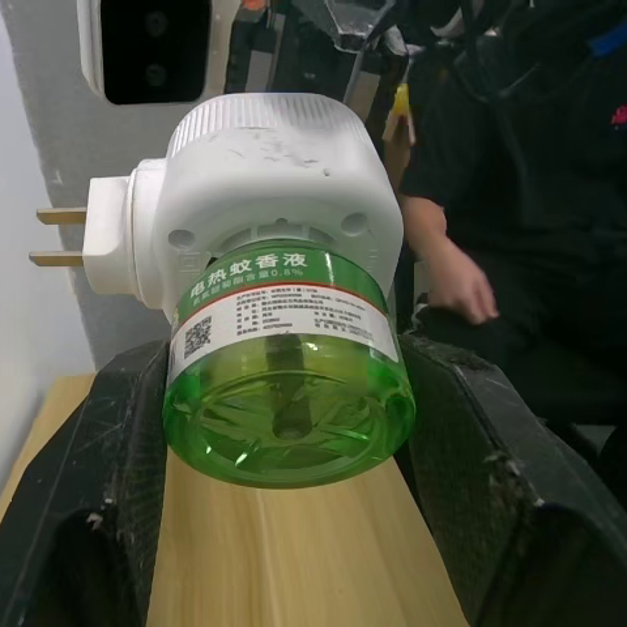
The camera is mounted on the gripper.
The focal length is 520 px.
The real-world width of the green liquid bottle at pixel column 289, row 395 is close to 3.5 cm.
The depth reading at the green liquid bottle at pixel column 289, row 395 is 7.4 cm.
